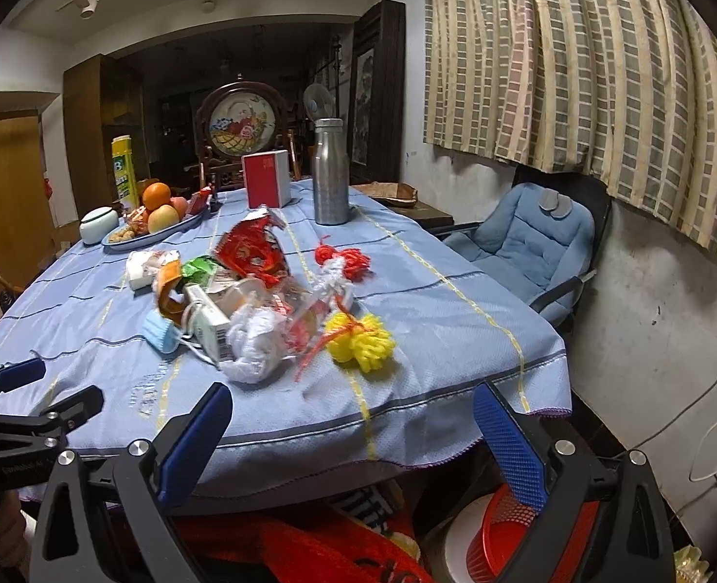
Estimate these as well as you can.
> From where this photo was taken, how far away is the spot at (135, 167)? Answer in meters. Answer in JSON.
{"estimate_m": 2.49}
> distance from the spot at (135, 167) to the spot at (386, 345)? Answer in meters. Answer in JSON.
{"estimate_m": 3.71}
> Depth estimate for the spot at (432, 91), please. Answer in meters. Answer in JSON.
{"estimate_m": 1.31}
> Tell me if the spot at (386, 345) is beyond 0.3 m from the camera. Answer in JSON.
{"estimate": false}
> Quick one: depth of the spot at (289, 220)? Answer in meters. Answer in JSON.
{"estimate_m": 0.62}
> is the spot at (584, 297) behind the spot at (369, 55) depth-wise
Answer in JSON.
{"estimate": false}
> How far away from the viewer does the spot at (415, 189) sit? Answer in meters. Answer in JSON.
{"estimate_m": 1.85}
